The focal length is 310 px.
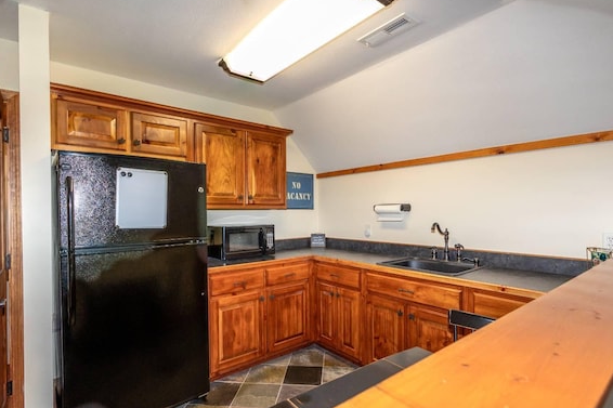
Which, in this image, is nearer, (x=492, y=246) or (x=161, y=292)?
(x=161, y=292)

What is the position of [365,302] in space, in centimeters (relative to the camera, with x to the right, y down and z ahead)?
(48, 80, 250)

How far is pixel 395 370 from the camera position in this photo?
1.18m

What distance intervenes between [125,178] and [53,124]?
2.34 ft

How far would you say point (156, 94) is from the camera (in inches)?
107

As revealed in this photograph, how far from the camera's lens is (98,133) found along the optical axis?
7.12 feet

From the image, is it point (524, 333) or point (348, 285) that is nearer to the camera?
point (524, 333)

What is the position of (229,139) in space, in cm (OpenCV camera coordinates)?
(-69, -58, 278)

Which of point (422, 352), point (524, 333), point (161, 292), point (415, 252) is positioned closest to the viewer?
point (524, 333)

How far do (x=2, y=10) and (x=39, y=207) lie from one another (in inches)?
43.8

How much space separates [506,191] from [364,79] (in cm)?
137

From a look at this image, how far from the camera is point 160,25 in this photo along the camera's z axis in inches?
73.0

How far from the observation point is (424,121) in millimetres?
2559

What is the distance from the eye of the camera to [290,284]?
9.18 feet

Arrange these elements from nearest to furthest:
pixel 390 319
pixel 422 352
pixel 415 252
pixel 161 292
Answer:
pixel 422 352 → pixel 161 292 → pixel 390 319 → pixel 415 252

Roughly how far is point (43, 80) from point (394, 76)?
2233mm

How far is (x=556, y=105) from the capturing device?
1977 millimetres

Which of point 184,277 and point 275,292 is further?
point 275,292

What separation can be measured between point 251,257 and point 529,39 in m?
2.42

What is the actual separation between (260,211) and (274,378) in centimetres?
159

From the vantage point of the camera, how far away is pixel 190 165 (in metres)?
2.10

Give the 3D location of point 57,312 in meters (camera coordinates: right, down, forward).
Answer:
(-1.43, 0.62, 1.73)

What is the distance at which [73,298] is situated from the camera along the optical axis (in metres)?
1.62
